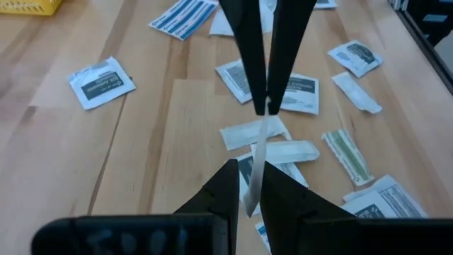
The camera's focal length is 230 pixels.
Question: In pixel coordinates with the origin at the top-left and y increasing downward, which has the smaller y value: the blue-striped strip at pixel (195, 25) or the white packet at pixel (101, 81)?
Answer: the blue-striped strip

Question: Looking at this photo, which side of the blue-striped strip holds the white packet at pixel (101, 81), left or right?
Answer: left

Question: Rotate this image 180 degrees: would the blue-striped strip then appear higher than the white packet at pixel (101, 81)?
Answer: no

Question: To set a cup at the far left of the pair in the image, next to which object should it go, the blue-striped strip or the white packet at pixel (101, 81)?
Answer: the white packet

